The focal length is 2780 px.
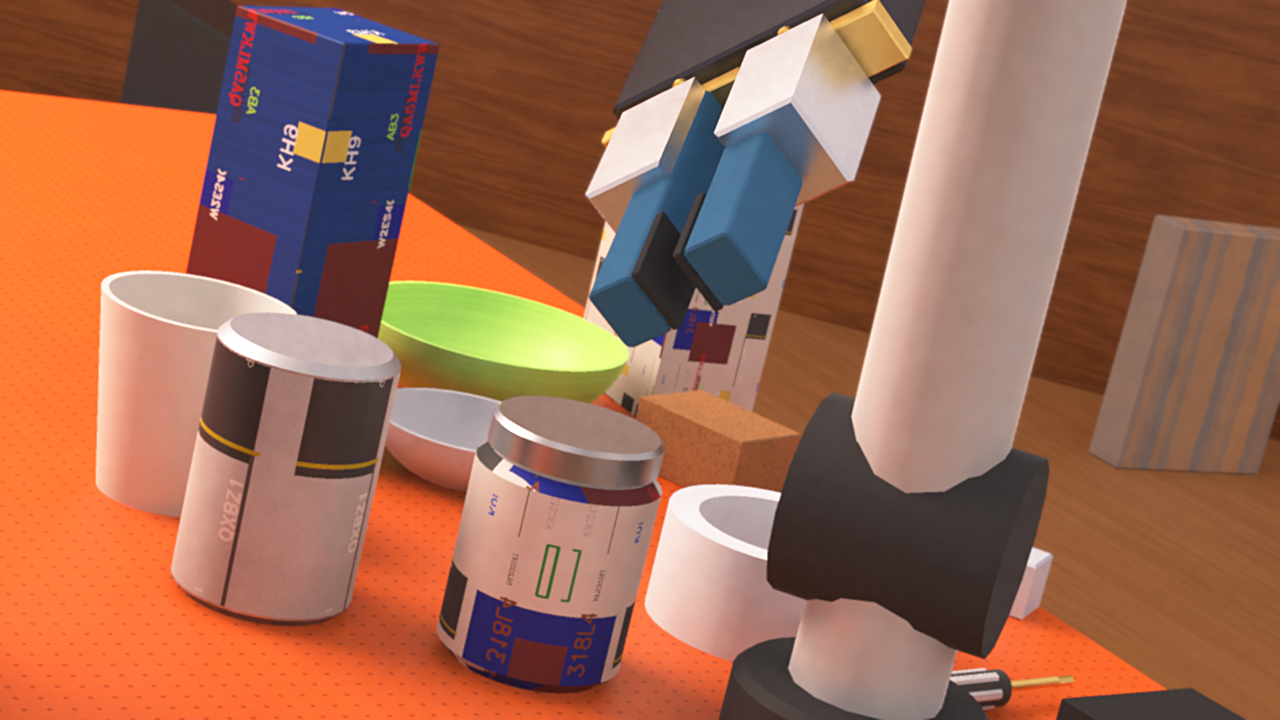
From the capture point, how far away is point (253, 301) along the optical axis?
1239 mm

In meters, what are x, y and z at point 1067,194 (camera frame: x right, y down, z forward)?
(0.154, -0.060, 1.005)

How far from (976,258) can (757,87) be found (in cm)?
32.5

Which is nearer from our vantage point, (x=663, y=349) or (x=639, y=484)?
(x=639, y=484)

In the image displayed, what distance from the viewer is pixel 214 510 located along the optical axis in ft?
3.59

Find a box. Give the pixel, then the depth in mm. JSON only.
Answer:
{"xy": [717, 442], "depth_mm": 1392}

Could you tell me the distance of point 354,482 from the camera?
1.10m

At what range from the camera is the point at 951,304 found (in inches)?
39.68

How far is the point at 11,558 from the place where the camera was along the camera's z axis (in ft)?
3.64

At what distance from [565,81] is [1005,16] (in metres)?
3.84

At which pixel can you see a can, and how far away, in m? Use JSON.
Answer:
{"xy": [284, 468], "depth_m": 1.082}

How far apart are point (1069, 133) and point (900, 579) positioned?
0.583ft

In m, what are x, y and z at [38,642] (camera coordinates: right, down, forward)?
(-0.224, 0.105, 1.035)

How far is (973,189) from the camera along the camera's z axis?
3.260 ft

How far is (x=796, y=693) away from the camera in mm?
1064

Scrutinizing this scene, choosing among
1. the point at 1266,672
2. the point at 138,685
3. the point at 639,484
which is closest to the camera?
the point at 138,685

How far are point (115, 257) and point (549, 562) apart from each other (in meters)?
0.59

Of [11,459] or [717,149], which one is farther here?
[11,459]

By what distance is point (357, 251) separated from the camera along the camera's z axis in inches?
51.85
